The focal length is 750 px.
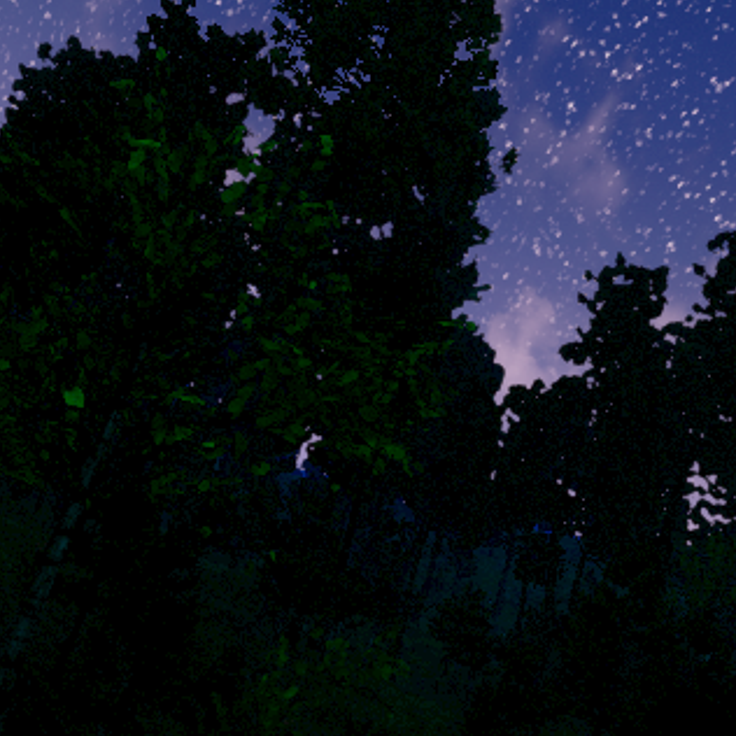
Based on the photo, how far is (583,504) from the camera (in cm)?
6401

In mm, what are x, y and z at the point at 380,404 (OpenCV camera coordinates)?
(142, 520, 11304)

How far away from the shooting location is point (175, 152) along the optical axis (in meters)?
14.7

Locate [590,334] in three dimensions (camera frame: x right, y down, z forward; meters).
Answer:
(18.29, -2.99, 64.02)

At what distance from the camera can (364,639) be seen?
69.1 meters

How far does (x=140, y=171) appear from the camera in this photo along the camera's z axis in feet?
37.0

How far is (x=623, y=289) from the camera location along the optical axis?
6594 cm

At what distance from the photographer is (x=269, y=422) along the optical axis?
10486mm

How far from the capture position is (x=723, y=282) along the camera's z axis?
64.2 metres

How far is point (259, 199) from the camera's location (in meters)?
11.5

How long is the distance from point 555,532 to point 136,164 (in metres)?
54.2

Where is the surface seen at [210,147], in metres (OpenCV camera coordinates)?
(-3.39, -4.70, 15.43)

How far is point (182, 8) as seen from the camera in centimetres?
5144
